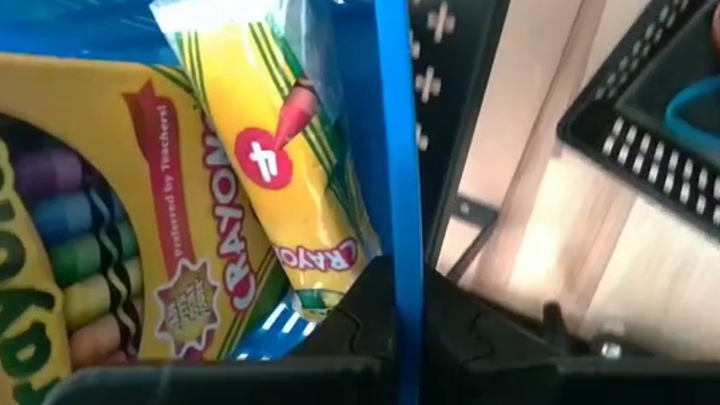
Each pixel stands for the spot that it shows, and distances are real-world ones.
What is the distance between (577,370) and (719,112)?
0.215m

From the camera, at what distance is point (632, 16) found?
0.641ft

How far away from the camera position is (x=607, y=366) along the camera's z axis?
0.036 m

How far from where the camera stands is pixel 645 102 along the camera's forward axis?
0.661ft

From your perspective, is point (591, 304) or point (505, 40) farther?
point (591, 304)

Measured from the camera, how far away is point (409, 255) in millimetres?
75

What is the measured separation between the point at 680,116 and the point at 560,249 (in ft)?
0.296

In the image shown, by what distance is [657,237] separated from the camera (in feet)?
0.723

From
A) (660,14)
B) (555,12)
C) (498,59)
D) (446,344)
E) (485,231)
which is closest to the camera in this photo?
(446,344)

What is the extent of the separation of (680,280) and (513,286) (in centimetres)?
8.7

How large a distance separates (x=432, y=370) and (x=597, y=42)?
0.198 metres

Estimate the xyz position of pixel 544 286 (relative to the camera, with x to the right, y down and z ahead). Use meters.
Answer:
(0.112, 0.051, 0.263)

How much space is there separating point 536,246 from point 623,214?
50 millimetres

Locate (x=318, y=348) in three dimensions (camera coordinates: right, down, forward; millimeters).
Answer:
(-6, 21, 62)

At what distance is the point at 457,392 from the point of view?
0.061 metres

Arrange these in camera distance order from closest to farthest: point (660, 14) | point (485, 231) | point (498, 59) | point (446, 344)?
point (446, 344) < point (660, 14) < point (498, 59) < point (485, 231)

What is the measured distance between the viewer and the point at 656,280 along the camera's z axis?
0.227m

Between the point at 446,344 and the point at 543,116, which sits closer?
the point at 446,344

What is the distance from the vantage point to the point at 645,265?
0.228 metres

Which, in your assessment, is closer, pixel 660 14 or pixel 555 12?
pixel 660 14

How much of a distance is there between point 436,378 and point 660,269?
0.211 metres

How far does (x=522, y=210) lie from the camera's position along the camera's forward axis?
0.254m

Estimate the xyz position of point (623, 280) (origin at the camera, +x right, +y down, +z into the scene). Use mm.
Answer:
(145, 43, 237)
